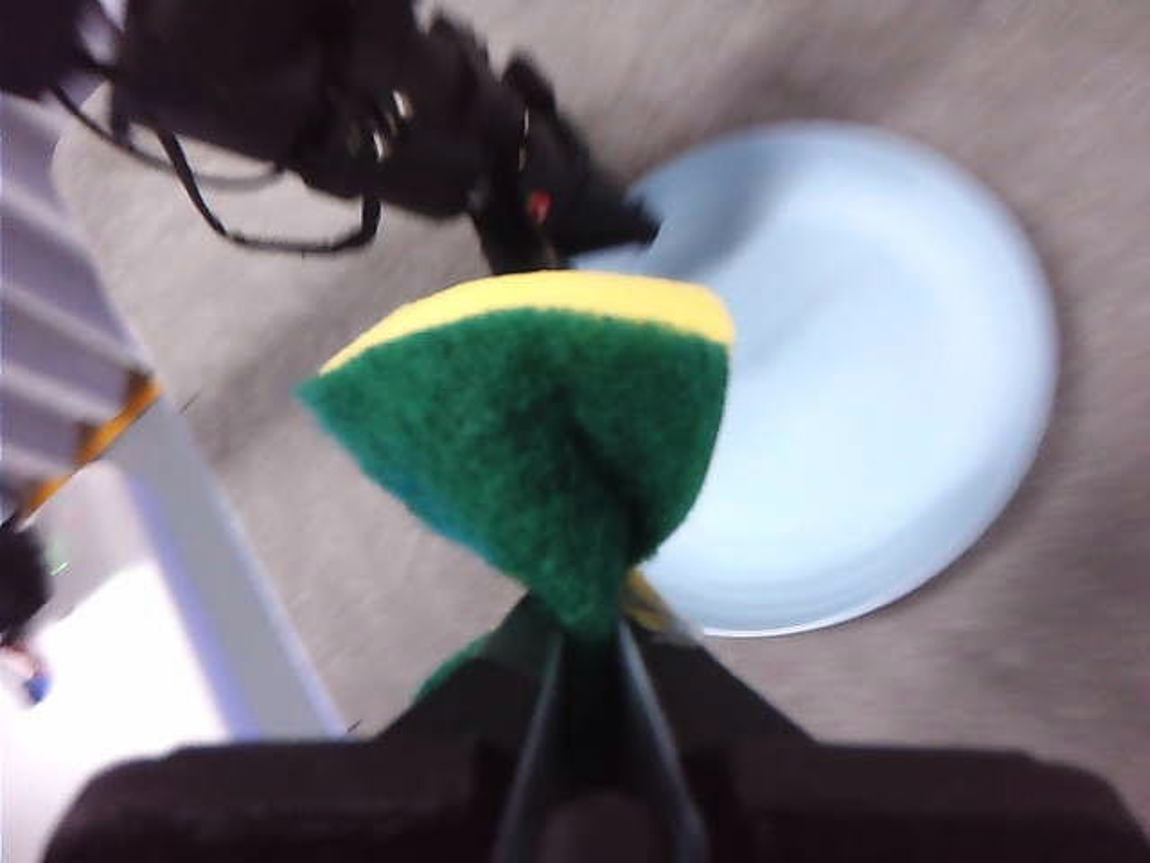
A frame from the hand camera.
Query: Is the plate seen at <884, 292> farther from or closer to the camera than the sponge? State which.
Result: farther
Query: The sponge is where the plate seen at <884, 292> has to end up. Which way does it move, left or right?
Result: left
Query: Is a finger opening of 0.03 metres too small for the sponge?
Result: Yes
